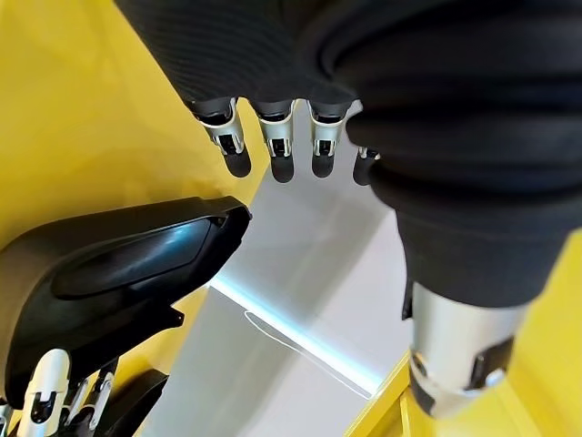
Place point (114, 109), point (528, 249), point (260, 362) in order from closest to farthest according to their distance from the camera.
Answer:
point (528, 249)
point (114, 109)
point (260, 362)

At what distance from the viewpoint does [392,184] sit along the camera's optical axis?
62mm

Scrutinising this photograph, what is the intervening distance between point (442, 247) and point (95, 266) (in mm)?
257

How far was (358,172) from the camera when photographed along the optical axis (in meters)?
0.170

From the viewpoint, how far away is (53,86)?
14.5cm

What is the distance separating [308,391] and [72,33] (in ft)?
2.726

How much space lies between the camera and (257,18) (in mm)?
60

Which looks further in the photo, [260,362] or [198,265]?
[260,362]

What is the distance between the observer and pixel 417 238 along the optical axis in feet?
0.206

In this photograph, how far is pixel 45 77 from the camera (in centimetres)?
14.0

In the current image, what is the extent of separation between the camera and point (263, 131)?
0.157 meters

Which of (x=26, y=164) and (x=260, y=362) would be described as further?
(x=260, y=362)

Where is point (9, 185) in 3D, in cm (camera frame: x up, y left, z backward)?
(2.6, 15.0, -14.8)

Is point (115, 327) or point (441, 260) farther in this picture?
point (115, 327)

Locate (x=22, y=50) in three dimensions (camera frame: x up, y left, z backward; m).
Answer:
(0.083, 0.124, -0.126)

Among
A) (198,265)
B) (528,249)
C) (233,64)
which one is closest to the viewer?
(528,249)

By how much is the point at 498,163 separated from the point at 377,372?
80.3 cm

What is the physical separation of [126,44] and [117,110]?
0.039 meters

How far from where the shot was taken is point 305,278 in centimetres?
70.7

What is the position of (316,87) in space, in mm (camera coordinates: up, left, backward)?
(43, -5, -84)

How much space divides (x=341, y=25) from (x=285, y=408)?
0.900m

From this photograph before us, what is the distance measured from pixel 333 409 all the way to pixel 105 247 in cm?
79.1

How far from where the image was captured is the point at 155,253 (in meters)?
0.298
